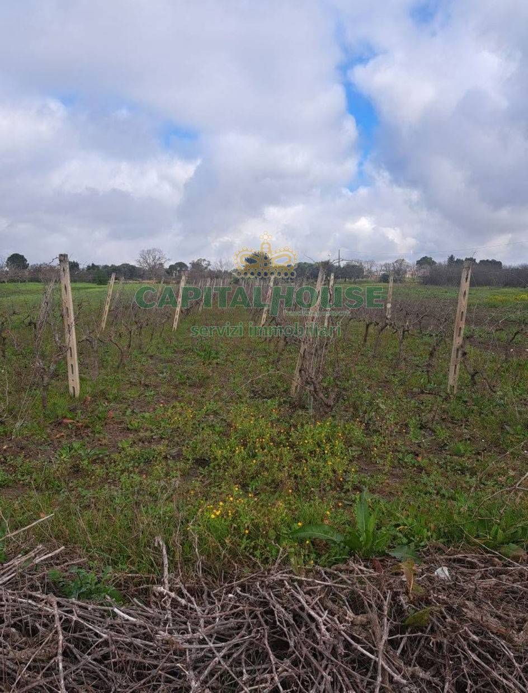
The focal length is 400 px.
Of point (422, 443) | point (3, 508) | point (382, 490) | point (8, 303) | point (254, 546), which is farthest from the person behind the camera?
point (8, 303)

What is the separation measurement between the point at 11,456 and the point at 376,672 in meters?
3.61

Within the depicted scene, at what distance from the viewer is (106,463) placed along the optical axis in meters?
3.77

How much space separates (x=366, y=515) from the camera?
2508mm

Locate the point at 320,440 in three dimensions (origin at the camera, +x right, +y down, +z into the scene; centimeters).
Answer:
(59, 98, 416)

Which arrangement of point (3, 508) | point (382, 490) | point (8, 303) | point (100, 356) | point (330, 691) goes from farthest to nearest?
point (8, 303)
point (100, 356)
point (382, 490)
point (3, 508)
point (330, 691)

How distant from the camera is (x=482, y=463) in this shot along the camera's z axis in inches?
151

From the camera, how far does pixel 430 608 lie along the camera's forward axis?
69.4 inches

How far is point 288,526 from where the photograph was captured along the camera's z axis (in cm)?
256

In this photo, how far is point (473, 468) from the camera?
376 cm

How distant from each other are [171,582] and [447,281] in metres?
20.7

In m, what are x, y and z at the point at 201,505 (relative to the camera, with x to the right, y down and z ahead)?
(-0.44, 1.12, 2.81)

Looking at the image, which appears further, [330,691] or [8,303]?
[8,303]

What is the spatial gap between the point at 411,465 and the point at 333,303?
243 centimetres

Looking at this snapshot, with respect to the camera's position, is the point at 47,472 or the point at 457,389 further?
the point at 457,389

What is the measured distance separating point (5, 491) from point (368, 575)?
2.94 m

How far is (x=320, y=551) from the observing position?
7.75ft

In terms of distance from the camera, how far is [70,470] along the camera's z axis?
3633mm

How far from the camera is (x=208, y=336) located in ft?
34.0

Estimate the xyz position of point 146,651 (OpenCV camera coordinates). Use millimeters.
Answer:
(-503, 1301, 1703)

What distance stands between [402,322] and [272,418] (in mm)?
5067

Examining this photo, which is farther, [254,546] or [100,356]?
[100,356]

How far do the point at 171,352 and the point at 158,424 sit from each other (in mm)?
3990
